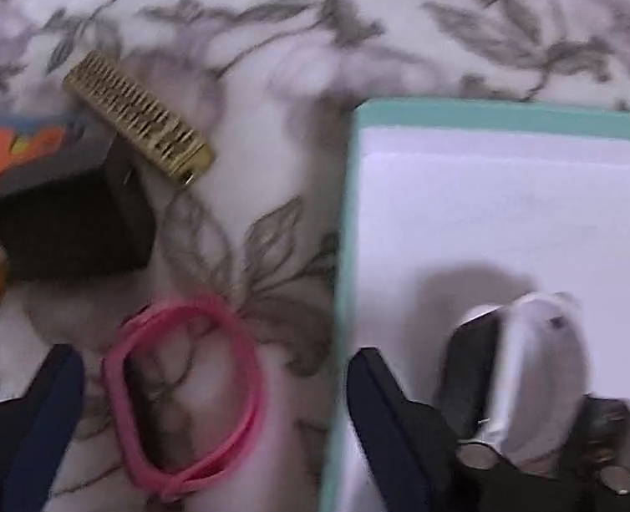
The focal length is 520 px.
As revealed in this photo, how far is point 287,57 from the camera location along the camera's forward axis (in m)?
0.208

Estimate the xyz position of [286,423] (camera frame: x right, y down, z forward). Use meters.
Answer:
(-0.008, 0.053, 0.157)

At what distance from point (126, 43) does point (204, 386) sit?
16.1 centimetres

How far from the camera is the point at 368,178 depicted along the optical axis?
0.184 metres

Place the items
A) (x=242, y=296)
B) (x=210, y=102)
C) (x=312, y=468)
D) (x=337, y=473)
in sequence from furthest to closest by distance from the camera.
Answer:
(x=210, y=102), (x=242, y=296), (x=312, y=468), (x=337, y=473)

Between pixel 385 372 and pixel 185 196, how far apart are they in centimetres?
11.1

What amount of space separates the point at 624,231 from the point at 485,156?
6.5cm

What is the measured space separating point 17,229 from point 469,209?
0.511 feet

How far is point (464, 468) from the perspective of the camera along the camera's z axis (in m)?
0.079

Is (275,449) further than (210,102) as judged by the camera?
No

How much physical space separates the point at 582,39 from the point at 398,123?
128 mm

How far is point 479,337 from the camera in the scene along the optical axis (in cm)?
13.8

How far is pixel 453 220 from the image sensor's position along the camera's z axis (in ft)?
0.584

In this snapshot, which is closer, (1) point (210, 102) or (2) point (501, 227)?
(2) point (501, 227)

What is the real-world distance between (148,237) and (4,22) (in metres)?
0.171

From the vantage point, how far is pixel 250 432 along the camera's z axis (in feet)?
0.497

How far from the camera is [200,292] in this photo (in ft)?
0.568

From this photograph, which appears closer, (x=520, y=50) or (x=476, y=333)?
(x=476, y=333)

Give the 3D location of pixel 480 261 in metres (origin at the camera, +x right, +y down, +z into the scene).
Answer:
(0.058, 0.003, 0.172)

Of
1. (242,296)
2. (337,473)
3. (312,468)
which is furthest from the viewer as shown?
(242,296)

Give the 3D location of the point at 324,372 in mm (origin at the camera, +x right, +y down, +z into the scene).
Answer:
(4, 37, 163)

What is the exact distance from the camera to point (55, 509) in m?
0.144

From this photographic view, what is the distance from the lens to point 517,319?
13.3 cm
